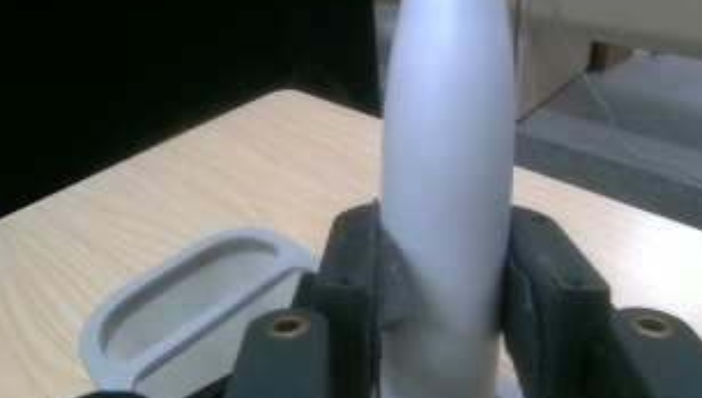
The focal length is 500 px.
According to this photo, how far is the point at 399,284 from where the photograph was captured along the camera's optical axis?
0.083 m

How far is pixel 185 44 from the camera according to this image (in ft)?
2.976

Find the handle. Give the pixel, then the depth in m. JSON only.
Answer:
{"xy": [447, 201], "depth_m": 0.083}

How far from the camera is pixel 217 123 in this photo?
53.4cm

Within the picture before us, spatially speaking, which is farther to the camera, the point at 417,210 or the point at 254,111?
the point at 254,111

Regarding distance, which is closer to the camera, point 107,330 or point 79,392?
point 107,330

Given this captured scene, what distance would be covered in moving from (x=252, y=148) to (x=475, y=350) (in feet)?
1.370

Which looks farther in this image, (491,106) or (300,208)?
(300,208)

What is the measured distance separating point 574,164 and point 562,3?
49.0cm

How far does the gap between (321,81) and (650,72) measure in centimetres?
156.3

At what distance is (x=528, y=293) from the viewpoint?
7.9 cm

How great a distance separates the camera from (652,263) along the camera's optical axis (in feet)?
1.007

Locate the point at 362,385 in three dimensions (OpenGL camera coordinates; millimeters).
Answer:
(2, -27, -73)

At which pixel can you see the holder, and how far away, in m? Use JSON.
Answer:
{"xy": [171, 316], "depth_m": 0.184}

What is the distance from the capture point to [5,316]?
13.44 inches

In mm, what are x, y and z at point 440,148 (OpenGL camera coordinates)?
(15, 8, -83)

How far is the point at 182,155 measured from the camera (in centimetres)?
48.8

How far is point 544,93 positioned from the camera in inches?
71.64

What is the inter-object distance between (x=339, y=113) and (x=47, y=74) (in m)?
0.490
